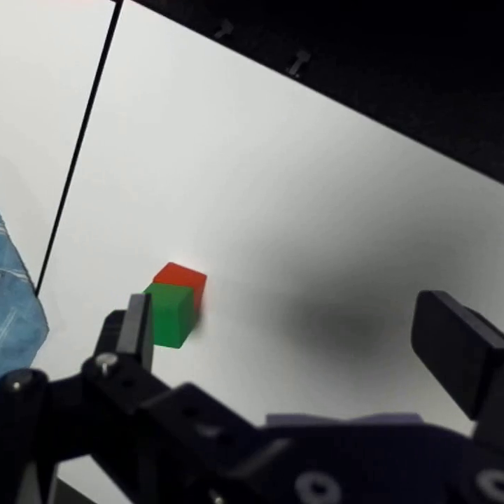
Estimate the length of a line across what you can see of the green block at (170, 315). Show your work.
True size: about 6.5 cm
Endpoints: (168, 285), (173, 347)
Size in the image = sqrt((173 - 168)^2 + (347 - 285)^2) = 62 px
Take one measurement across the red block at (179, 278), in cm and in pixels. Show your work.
True size: about 5.5 cm
Endpoints: (164, 267), (202, 295)
Size in the image = sqrt((202 - 164)^2 + (295 - 267)^2) = 47 px
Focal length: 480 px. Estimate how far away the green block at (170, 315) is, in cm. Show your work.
Depth = focal length * true size / size in the image = 480 * 6.5 / 62 = 50.3 cm
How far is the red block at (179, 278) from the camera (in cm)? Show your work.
Depth = focal length * true size / size in the image = 480 * 5.5 / 47 = 56.2 cm
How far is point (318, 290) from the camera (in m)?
0.527
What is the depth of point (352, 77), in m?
1.180
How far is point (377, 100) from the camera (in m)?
1.180
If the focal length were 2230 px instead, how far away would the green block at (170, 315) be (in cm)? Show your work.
Depth = focal length * true size / size in the image = 2230 * 6.5 / 62 = 233.8 cm
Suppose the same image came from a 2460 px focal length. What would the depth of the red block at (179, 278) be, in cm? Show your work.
Depth = focal length * true size / size in the image = 2460 * 5.5 / 47 = 287.9 cm
